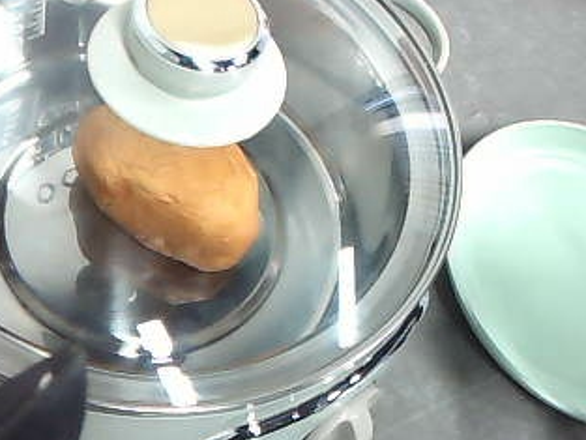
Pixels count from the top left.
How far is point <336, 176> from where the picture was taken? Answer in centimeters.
Estimated at 45cm.
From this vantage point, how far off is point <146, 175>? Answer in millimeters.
Its depth is about 364mm.
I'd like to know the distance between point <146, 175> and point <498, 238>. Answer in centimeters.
It's about 25cm.
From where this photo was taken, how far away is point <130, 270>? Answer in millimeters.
Approximately 417mm.
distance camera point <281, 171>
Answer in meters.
Roughly 0.46m.
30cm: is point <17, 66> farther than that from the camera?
Yep
